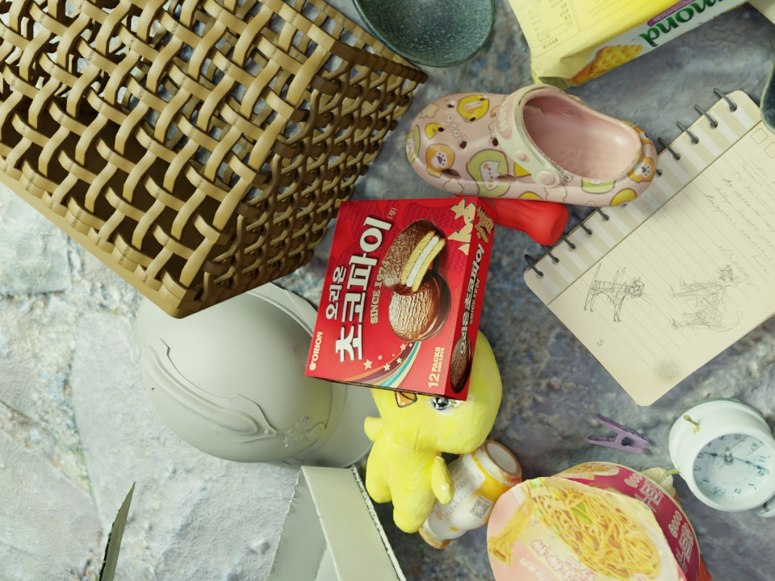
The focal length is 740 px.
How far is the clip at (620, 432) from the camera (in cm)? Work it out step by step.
Opposite edges: (597, 421), (649, 440)
Actual size across the view: about 4.9 cm
Size in the image = sqrt((649 - 597)^2 + (440 - 421)^2) = 55 px
Distance from the camera = focal length * actual size / size in the image = 740 * 4.9 / 55 = 65.9 cm
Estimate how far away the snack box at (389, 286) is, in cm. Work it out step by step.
Opposite edges: (417, 198), (386, 389)
Actual size across the view: about 15.7 cm
Size in the image = sqrt((417 - 386)^2 + (389 - 198)^2) = 193 px
Distance from the camera = focal length * actual size / size in the image = 740 * 15.7 / 193 = 60.2 cm
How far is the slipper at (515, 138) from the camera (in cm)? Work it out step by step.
Opposite edges: (406, 135), (658, 156)
Actual size across the view: about 19.4 cm
Size in the image = sqrt((658 - 406)^2 + (156 - 135)^2) = 253 px
Distance from the camera = focal length * actual size / size in the image = 740 * 19.4 / 253 = 56.7 cm
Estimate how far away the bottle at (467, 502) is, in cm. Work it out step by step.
Opposite edges: (506, 447), (427, 543)
Actual size across the view: about 11.3 cm
Size in the image = sqrt((506 - 427)^2 + (543 - 447)^2) = 124 px
Distance from the camera = focal length * actual size / size in the image = 740 * 11.3 / 124 = 67.4 cm
